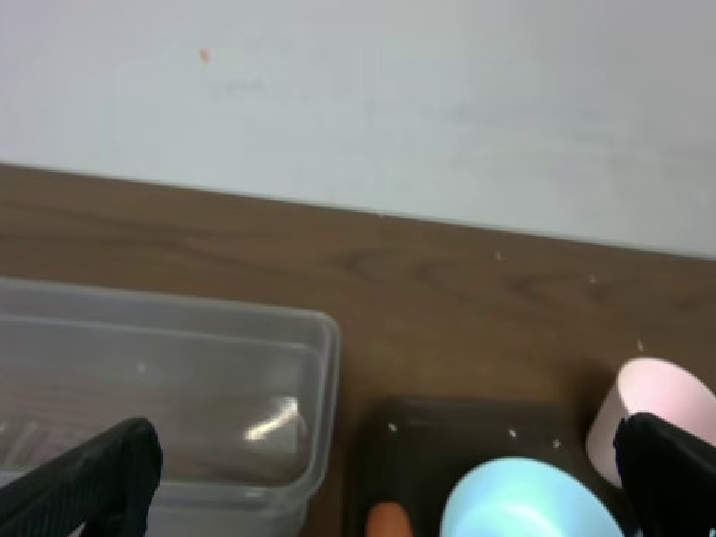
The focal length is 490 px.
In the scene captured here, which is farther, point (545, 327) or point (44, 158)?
point (44, 158)

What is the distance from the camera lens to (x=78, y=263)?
495 mm

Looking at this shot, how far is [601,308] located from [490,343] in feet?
0.51

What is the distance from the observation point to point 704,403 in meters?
0.33

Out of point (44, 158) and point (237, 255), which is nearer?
point (237, 255)

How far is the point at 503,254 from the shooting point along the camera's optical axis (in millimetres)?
575

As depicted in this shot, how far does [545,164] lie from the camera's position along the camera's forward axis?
551mm

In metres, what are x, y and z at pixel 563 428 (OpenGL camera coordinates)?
(0.175, -0.137, -0.400)

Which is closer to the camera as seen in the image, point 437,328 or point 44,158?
point 437,328

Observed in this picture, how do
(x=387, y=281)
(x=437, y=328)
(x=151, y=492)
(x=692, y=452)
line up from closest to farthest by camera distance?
(x=692, y=452), (x=151, y=492), (x=437, y=328), (x=387, y=281)

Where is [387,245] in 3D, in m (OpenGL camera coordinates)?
(0.035, 0.027, -0.567)

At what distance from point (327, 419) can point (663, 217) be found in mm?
519

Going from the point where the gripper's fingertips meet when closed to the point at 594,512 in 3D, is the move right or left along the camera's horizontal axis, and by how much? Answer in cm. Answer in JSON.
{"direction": "right", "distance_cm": 14.9}

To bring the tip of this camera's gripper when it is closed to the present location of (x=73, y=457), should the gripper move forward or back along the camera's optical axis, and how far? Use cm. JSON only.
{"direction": "back", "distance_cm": 2.0}

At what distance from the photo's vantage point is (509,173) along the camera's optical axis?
56.2 cm

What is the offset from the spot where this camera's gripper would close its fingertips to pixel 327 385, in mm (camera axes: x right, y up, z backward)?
(-24, -40, -211)

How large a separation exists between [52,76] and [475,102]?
0.46m

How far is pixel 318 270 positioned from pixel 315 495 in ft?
0.78

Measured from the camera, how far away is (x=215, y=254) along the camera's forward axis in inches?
20.64

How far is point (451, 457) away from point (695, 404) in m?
0.18

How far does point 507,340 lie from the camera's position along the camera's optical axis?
47.3cm

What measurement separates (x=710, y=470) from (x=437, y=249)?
1.662 feet

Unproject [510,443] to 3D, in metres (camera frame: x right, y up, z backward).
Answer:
(0.125, -0.143, -0.386)

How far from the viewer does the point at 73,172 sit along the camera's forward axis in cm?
60.9

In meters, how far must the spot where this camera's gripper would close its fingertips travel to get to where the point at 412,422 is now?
0.31

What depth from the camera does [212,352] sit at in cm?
36.9

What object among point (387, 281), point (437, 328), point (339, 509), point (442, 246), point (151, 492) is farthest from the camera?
point (442, 246)
